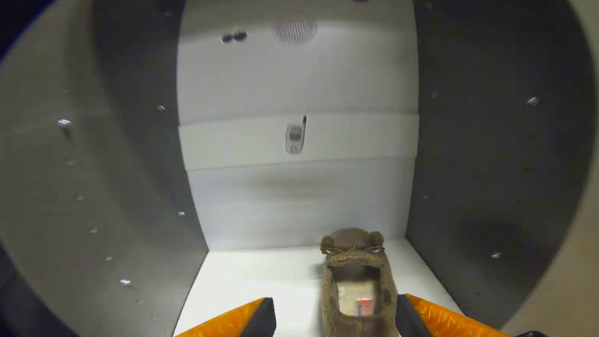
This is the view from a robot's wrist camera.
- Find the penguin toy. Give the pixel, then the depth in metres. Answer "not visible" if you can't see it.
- not visible
- The spot at (x=490, y=295) further away than the spot at (x=403, y=136)? (yes/no)
- No.
- Point to a vent. Answer "not visible" if you can't see it.
- (x=294, y=30)
- How far away does the spot at (x=445, y=135) sit from the point where this was shot? Answer in a sentence.
- I'd estimate 0.257 metres.
- Tell me which of the spot at (x=538, y=156) and the small metal fitting near (x=295, y=135) is more distant from the lens. Answer in a sentence. Answer "not visible" if you can't see it.
- My answer is the small metal fitting near (x=295, y=135).
